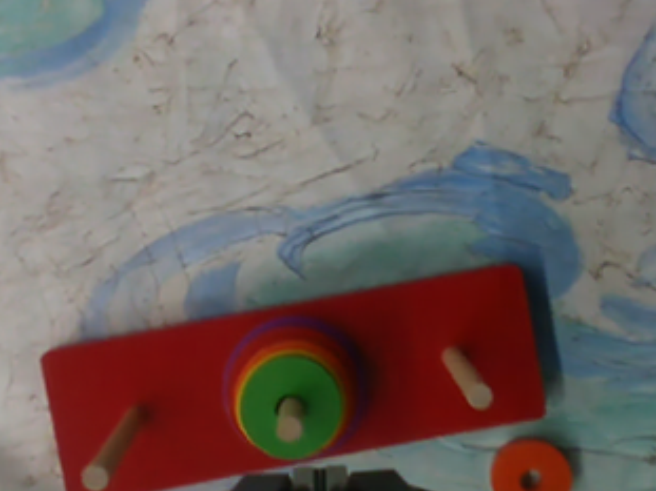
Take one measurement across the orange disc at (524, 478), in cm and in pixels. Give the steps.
Actual size ≈ 3.0 cm
Edge pixels: (492, 478), (572, 478)
Apparent size = 572 − 492 = 80 px
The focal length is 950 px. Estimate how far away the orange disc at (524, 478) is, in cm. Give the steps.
Distance = focal length × actual size / apparent size = 950 × 3.0 / 80 = 35.6 cm
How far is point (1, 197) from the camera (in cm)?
35.3
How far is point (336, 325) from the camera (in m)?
0.347
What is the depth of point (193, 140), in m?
0.353
